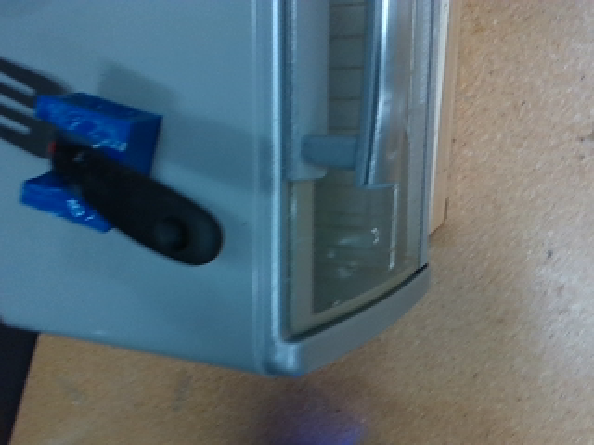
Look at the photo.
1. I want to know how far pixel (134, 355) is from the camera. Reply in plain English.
The z-distance from the camera to pixel (134, 355) is 62.4 centimeters.
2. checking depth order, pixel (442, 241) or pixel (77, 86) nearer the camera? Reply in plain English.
For pixel (442, 241) versus pixel (77, 86), closer to the camera is pixel (77, 86).
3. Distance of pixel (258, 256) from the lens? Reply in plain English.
The z-distance from the camera to pixel (258, 256) is 26.5 centimeters.
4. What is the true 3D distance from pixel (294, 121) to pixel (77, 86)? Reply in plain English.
The distance separating pixel (294, 121) and pixel (77, 86) is roughly 11.8 centimeters.
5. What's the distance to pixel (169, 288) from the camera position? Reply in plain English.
From the viewpoint of this photo, pixel (169, 288) is 28.6 centimeters away.
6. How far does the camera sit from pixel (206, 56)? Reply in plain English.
Looking through the camera, pixel (206, 56) is about 25.7 centimeters away.
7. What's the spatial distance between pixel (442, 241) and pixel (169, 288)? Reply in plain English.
A straight line from pixel (442, 241) to pixel (169, 288) would be 26.4 centimeters long.
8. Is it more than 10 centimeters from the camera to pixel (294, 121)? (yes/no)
yes
